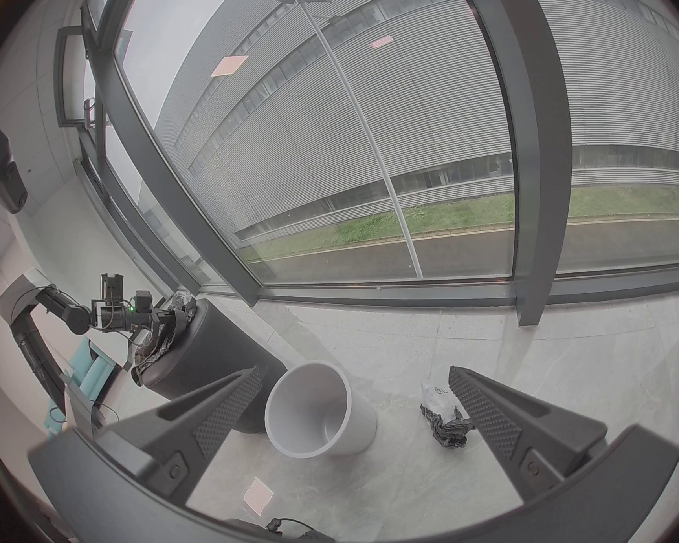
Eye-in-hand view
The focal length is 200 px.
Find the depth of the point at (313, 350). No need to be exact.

83 centimeters or so.

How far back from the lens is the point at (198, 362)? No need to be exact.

Somewhere near 44 centimeters.

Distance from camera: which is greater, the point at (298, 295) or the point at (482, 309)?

Farther: the point at (298, 295)

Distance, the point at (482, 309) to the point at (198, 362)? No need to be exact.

Around 86 centimeters.

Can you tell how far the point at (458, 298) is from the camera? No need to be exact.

Looks like 62 centimeters.

